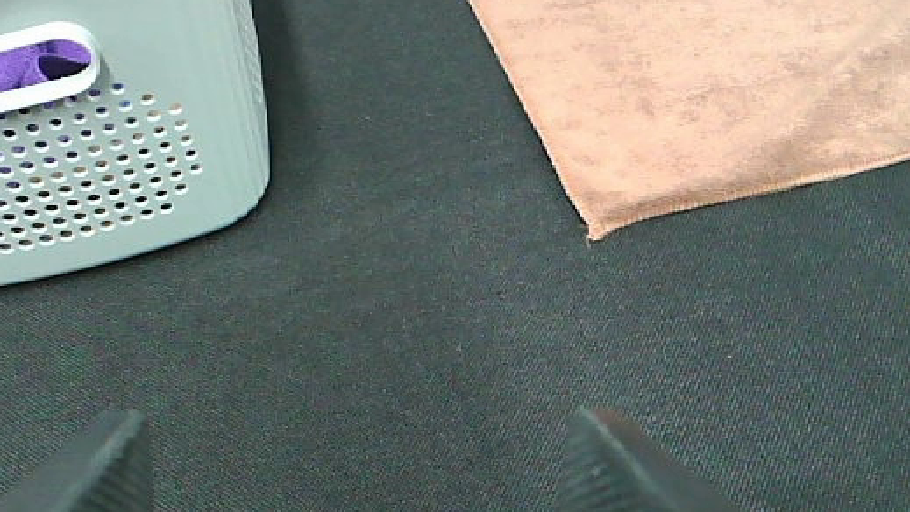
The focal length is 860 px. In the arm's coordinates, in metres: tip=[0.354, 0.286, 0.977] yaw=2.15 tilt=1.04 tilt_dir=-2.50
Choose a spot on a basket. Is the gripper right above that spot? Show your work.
Basket: pixel (130, 156)
Spot straight below the gripper: below the image
Offset right in the image ≈ -0.121 m
Offset up in the image ≈ 0.239 m
Image right, in the arm's axes = (cos(yaw), sin(yaw)) = (cos(2.15), sin(2.15)) = (-0.547, 0.837)
Image up, in the arm's axes = (-sin(yaw), cos(yaw)) = (-0.837, -0.547)
Move = offset right · image right + offset up · image up = -0.121 · (-0.547, 0.837) + 0.239 · (-0.837, -0.547) = (-0.134, -0.232) m
Goal = tip + move = (0.354, 0.286) + (-0.134, -0.232) = (0.220, 0.054) m
Length of the move = √((-0.134)² + (-0.232)²) = 0.268 m
Lined up (within 0.02 m)? 0.268 ≥ 0.02, so no
